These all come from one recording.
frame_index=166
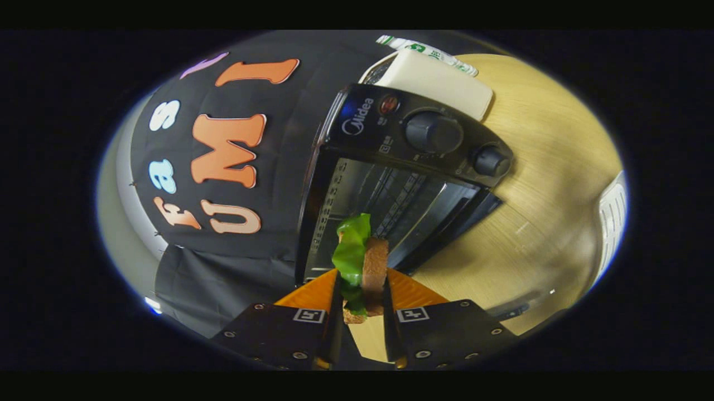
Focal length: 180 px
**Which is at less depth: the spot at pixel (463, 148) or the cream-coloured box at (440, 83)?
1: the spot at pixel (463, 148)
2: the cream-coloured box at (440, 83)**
1

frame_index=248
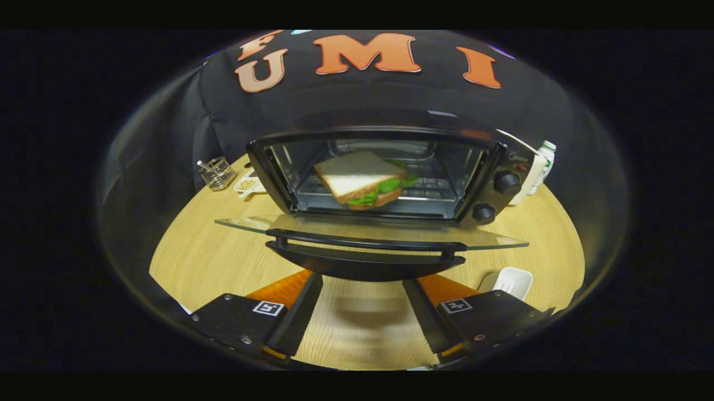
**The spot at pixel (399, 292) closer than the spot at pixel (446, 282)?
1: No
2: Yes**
1

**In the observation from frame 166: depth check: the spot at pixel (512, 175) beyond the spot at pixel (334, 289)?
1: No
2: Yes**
2

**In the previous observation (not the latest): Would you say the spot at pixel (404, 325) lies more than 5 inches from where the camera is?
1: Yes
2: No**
2

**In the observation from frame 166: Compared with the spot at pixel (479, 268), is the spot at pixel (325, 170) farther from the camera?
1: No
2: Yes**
1

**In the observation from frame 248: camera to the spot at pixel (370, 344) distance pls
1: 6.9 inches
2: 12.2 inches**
1

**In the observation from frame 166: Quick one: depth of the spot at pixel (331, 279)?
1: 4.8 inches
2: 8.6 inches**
1

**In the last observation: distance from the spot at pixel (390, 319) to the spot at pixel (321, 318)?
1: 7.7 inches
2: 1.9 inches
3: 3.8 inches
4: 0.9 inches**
3

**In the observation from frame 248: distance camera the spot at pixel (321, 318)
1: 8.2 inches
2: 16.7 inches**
1

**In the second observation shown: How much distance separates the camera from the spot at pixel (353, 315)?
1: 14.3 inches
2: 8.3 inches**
2

